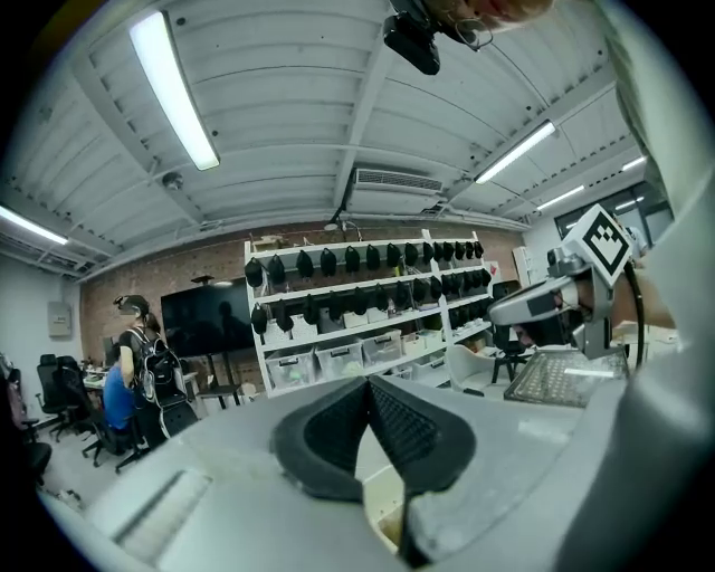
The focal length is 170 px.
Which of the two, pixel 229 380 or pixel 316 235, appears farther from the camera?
pixel 316 235

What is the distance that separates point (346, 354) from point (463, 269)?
5.822ft

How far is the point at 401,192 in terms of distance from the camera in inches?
80.21

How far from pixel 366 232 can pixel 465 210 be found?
2049mm

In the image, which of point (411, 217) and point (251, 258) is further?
point (411, 217)

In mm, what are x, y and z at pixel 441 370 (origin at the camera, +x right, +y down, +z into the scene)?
(929, 925, 1707)

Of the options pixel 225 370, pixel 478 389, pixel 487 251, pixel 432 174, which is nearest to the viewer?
pixel 478 389

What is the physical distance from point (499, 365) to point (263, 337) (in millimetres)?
1993

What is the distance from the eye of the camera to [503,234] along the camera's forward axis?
3.244 meters

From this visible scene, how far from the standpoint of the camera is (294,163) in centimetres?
159.1

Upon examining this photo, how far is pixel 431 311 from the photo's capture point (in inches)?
71.54

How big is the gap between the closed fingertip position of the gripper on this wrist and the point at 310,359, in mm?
1516

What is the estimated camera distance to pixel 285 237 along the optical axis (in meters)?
2.168

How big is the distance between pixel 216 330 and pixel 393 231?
2.673 m

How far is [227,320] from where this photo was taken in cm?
145.3

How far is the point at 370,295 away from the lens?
1.707 metres

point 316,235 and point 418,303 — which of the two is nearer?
point 418,303

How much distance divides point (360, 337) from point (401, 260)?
3.445 ft

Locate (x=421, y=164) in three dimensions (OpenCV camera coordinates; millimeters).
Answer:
(817, -1663, 1870)

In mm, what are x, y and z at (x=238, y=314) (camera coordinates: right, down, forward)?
(-1236, 255, 1485)

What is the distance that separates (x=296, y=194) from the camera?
83.57 inches

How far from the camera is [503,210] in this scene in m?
2.879

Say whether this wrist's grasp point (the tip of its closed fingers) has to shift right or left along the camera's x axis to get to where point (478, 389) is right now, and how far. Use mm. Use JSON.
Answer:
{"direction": "right", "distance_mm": 861}

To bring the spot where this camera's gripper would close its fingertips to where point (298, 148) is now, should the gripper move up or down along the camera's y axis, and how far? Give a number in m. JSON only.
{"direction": "up", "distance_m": 1.359}

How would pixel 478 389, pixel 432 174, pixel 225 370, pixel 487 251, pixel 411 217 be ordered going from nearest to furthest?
pixel 478 389
pixel 225 370
pixel 432 174
pixel 411 217
pixel 487 251

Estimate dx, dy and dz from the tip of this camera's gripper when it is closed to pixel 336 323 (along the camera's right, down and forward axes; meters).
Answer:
(-0.233, 0.274, 1.479)

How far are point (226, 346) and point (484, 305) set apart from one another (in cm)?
309.5
